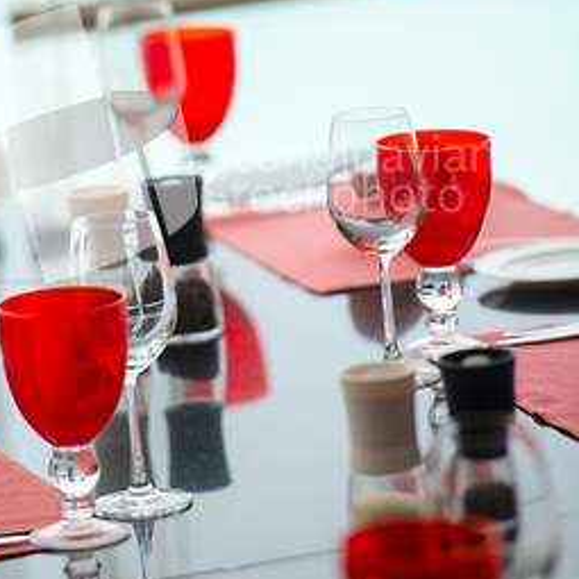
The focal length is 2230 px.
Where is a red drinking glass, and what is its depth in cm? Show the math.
Position in the image: (66, 393)
Edges: (60, 289), (80, 550)
Size in pixels = sqrt((80 - 60)^2 + (550 - 289)^2) = 262 px
True size ≈ 16.6 cm
Distance from the camera = focal length * true size / size in pixels = 2230 * 16.6 / 262 = 141.3 cm
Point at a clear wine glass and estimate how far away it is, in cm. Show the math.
Position in the image: (148, 332)
Edges: (121, 212), (148, 518)
Size in pixels = sqrt((148 - 121)^2 + (518 - 212)^2) = 307 px
True size ≈ 20.8 cm
Distance from the camera = focal length * true size / size in pixels = 2230 * 20.8 / 307 = 151.1 cm
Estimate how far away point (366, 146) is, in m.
1.700
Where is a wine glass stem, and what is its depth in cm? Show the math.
Position in the image: (135, 437)
Edges: (130, 375), (139, 489)
Size in pixels = sqrt((139 - 130)^2 + (489 - 375)^2) = 114 px
True size ≈ 7.6 cm
Distance from the camera = focal length * true size / size in pixels = 2230 * 7.6 / 114 = 148.7 cm
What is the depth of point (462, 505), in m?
1.097
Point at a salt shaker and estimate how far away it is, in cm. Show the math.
Position in the image: (382, 443)
Edges: (378, 362), (389, 518)
Size in pixels = sqrt((389 - 378)^2 + (518 - 362)^2) = 156 px
True size ≈ 9.4 cm
Distance from the camera = focal length * true size / size in pixels = 2230 * 9.4 / 156 = 134.4 cm
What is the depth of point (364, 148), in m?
1.701
